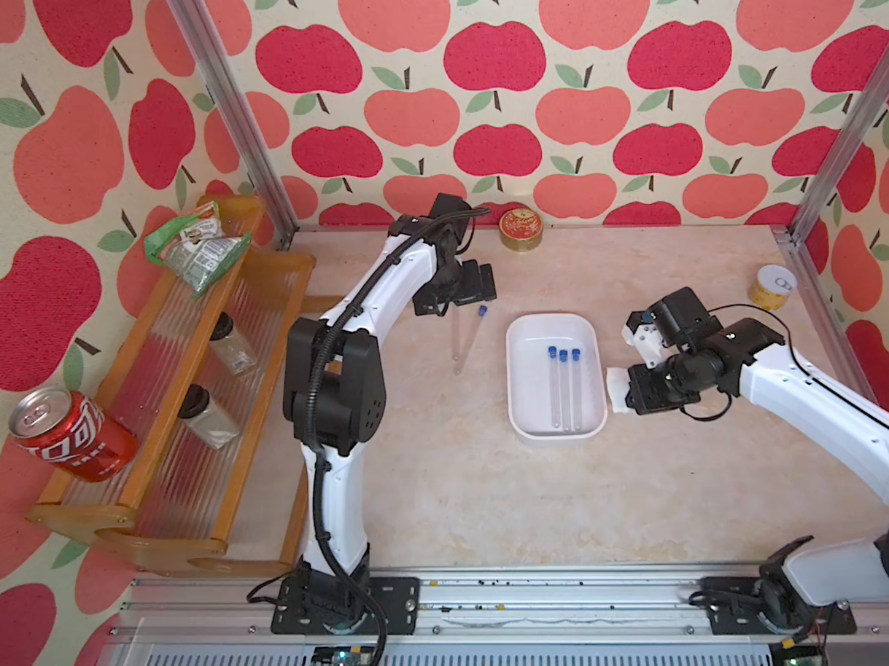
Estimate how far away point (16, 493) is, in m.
0.576
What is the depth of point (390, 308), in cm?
60.8
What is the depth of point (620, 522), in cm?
83.2
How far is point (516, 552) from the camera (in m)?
0.802
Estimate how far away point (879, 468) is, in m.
0.461
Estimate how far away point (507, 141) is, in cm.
110.1
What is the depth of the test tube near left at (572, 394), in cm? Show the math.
True size: about 12.2 cm
Endpoints: (572, 361), (572, 428)
Size in pixels = 428 - 361 = 67 px
Focal length: about 530 px
Depth = focal length * true size / size in pixels = 530 * 12.2 / 67 = 96.5 cm
